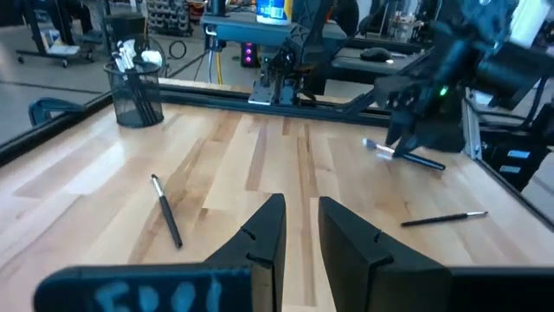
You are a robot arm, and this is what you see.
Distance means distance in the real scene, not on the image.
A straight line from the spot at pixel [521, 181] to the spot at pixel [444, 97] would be 0.414 m long.
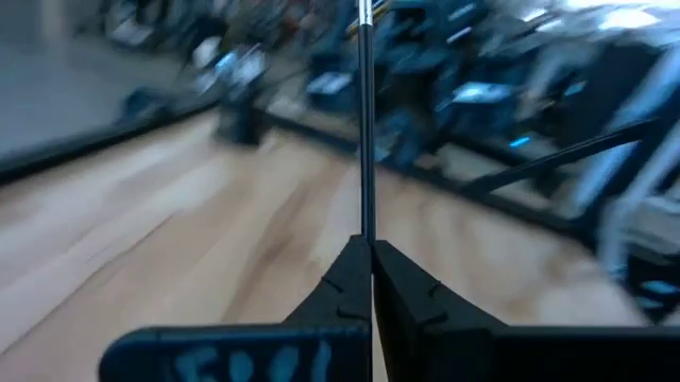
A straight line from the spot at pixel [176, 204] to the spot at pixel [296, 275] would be 0.148 m long.
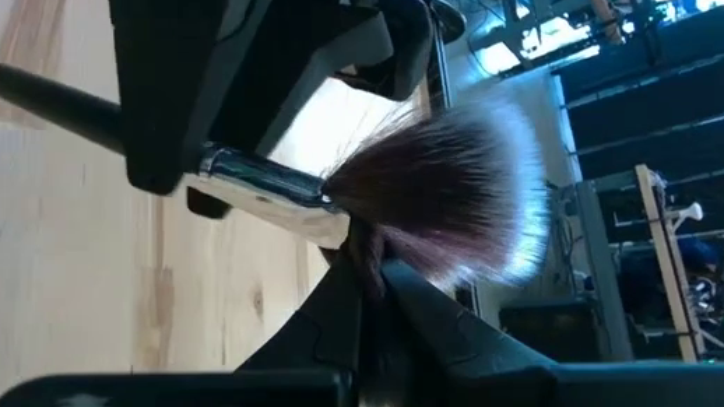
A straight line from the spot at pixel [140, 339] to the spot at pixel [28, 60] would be 0.148 m long.
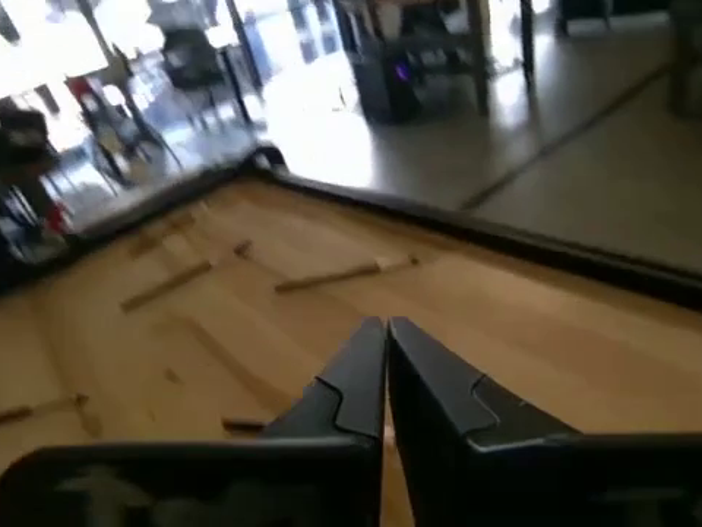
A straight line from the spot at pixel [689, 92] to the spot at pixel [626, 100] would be 0.307 m long.
